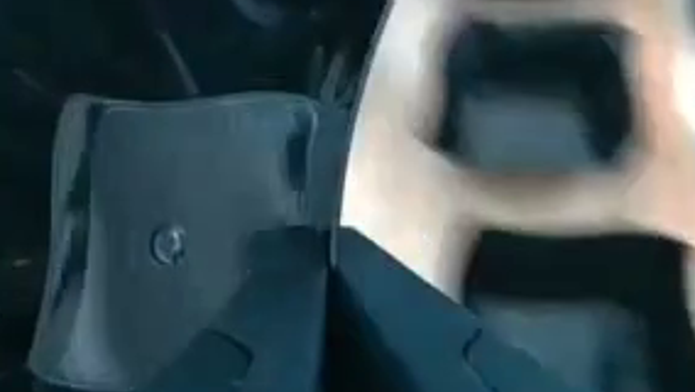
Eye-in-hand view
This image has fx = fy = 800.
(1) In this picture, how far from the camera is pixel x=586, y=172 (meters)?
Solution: I'd estimate 0.368 m.
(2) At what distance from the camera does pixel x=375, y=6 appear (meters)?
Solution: The camera is 0.117 m from pixel x=375, y=6.
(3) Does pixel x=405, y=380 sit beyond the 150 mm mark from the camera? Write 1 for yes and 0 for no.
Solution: 0
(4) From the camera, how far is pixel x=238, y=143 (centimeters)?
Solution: 12.4 cm or so.
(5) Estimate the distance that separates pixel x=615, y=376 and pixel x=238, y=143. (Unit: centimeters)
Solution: approx 23.6 cm
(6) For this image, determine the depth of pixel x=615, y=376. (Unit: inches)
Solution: 12.4 in, roughly.
